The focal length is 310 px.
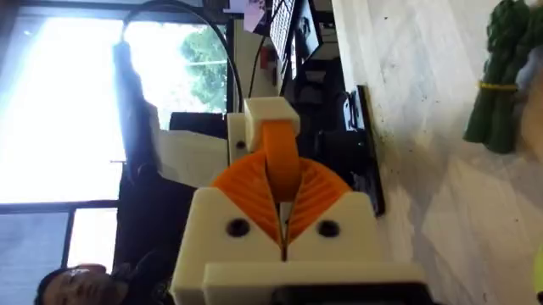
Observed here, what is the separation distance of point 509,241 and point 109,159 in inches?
98.41

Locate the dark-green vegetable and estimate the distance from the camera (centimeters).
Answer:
(501, 85), 20.2 centimeters

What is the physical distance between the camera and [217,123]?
1.213 ft

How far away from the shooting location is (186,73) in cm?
284.0

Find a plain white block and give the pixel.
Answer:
(271, 110)

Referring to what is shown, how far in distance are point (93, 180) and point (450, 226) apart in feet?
8.174

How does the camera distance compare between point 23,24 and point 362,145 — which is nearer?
point 362,145

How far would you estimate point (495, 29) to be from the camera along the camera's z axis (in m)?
0.194

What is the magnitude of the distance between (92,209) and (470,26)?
2.454m

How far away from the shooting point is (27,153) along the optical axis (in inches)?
89.93

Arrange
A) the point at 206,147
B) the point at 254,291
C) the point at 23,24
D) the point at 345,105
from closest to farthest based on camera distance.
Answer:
the point at 254,291 < the point at 206,147 < the point at 345,105 < the point at 23,24

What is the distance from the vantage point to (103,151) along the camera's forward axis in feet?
7.750

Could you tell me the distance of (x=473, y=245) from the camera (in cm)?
25.2

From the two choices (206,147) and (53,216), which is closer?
(206,147)

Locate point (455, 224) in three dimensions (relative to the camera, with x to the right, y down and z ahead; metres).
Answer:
(0.158, 0.068, 0.272)

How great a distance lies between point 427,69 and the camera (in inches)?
12.32

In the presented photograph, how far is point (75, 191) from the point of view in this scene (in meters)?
2.230

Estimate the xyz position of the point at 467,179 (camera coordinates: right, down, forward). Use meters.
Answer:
(0.159, 0.026, 0.258)

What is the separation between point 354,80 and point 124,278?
992mm
